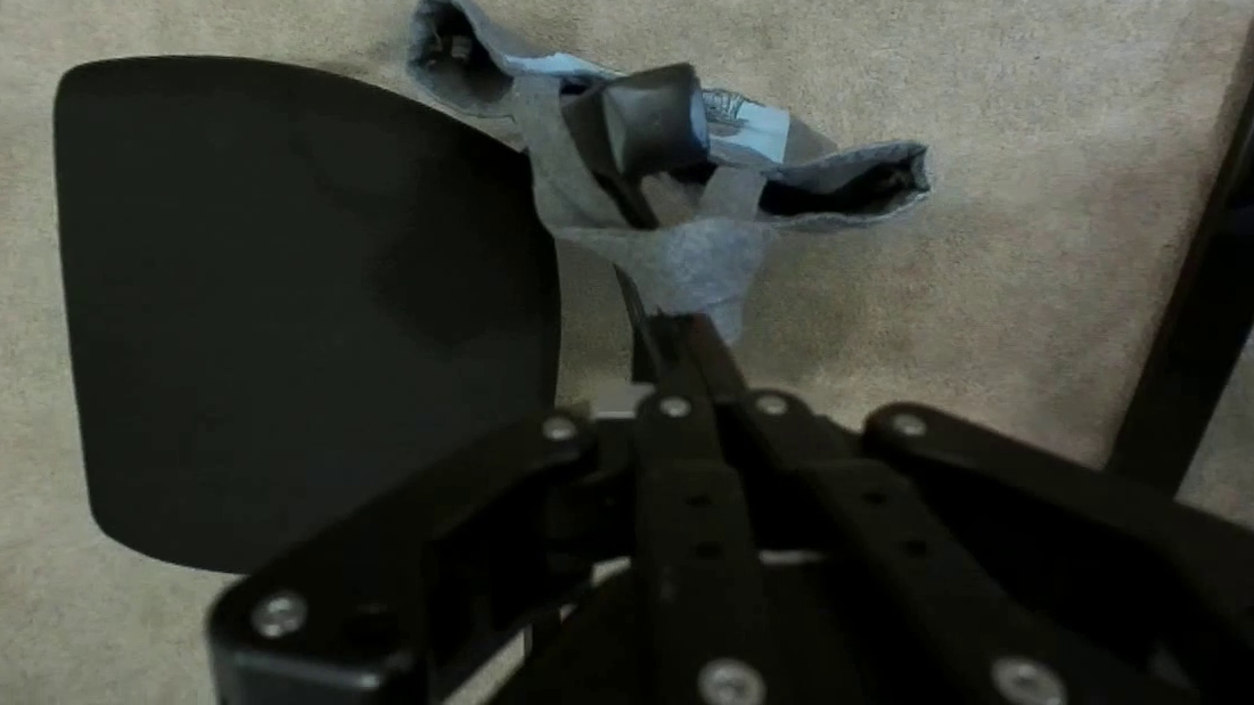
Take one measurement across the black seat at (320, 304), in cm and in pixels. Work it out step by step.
Physical size ≈ 42.5 cm
Edge pixels: (67, 324), (559, 287)
Size in the image = √((559 − 67)² + (324 − 287)²) = 493 px
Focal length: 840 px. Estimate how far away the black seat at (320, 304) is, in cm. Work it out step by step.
Depth = focal length × physical size ÷ size in the image = 840 × 42.5 ÷ 493 = 72.4 cm
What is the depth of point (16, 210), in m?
1.24
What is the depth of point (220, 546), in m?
0.75
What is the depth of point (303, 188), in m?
0.67
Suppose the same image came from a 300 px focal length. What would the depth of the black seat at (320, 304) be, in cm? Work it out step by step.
Depth = focal length × physical size ÷ size in the image = 300 × 42.5 ÷ 493 = 25.9 cm
